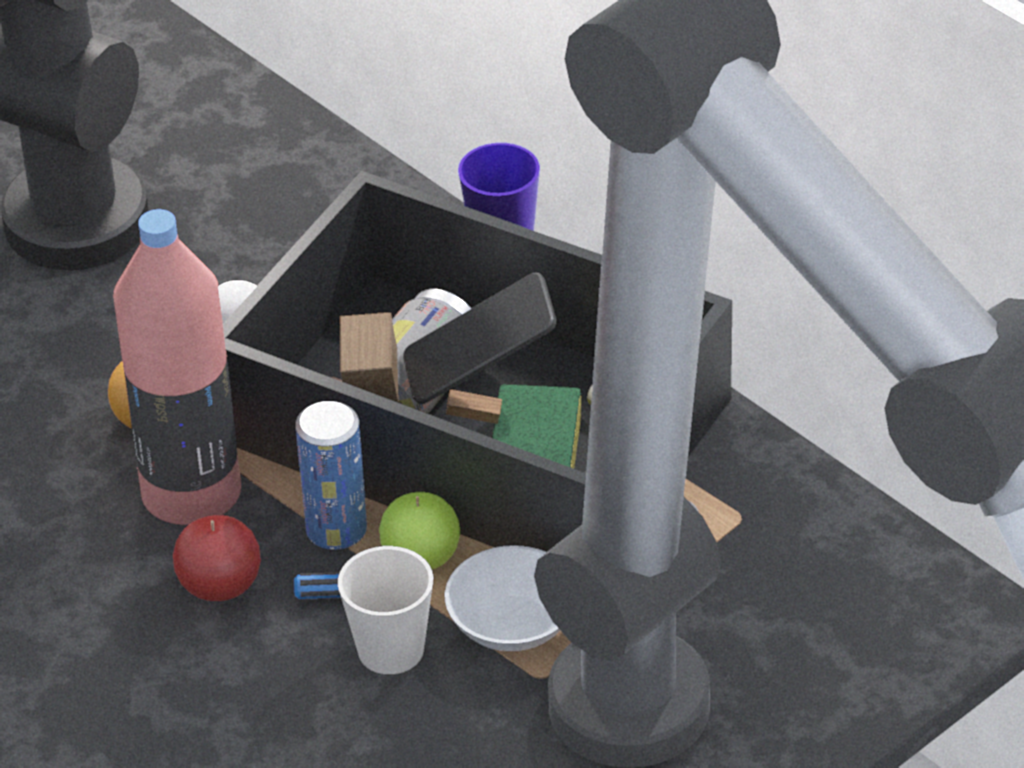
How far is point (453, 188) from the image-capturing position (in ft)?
13.418

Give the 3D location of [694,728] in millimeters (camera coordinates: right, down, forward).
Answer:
(148, 280, 3022)

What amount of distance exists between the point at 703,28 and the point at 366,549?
840 mm

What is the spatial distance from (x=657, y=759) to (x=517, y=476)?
27.7 centimetres

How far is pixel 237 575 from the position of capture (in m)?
3.133

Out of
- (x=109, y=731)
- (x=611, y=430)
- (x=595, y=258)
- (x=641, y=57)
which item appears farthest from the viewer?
(x=595, y=258)

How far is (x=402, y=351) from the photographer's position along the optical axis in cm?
327.1

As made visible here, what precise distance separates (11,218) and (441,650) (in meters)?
0.670

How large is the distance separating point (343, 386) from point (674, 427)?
18.87 inches

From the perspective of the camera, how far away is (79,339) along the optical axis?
3.417m

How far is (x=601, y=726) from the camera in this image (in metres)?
3.008

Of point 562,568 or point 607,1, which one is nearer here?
point 562,568

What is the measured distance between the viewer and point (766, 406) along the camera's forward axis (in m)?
3.829

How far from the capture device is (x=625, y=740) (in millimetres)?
2998

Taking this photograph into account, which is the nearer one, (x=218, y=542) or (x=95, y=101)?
(x=218, y=542)

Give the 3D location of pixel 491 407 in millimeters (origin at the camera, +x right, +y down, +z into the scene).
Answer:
(-18, 21, 3258)

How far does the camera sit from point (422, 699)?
121.35 inches
